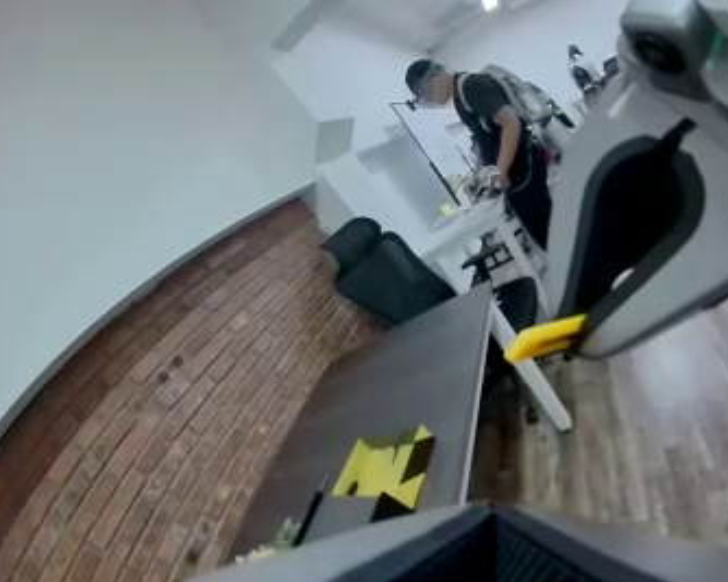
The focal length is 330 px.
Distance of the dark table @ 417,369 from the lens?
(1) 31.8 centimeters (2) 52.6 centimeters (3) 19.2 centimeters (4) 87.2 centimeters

4

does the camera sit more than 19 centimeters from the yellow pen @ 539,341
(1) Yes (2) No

2

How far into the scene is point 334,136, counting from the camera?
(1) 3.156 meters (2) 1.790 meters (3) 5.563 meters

2

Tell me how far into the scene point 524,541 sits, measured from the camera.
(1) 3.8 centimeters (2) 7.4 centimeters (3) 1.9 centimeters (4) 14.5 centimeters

2

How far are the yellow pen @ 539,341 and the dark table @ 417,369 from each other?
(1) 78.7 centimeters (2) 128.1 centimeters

1

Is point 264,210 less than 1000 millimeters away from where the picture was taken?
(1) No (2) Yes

1

